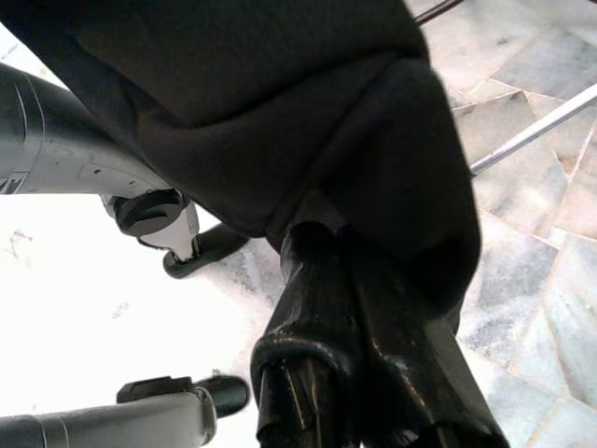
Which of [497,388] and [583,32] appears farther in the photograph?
[583,32]

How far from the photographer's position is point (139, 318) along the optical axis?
754 millimetres

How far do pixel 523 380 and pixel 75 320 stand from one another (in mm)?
882

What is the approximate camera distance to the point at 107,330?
0.75 metres

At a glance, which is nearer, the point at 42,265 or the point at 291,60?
the point at 291,60

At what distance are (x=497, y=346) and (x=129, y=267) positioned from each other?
754 mm

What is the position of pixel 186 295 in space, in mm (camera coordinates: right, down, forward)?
(-234, 154, 762)

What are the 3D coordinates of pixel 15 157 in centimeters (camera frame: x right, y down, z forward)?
(-20.1, -4.4, 26.2)

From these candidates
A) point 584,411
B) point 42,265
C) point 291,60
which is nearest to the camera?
point 291,60

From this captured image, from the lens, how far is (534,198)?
786mm

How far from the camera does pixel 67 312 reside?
0.77 meters

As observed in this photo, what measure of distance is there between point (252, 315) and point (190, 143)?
703 mm

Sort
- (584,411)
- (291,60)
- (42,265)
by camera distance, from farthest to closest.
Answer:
(42,265) → (584,411) → (291,60)

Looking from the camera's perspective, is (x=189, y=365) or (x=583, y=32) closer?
(x=189, y=365)

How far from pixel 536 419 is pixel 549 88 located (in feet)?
2.35

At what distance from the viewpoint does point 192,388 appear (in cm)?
42.7

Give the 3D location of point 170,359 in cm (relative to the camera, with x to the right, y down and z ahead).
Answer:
(-25.3, 27.2, 72.4)

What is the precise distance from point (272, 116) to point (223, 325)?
0.73 meters

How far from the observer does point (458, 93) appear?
0.88 m

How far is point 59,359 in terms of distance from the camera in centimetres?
74.1

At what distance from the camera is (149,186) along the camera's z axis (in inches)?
16.10

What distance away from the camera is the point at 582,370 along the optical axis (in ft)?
2.23

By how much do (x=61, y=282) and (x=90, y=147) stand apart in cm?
61.8
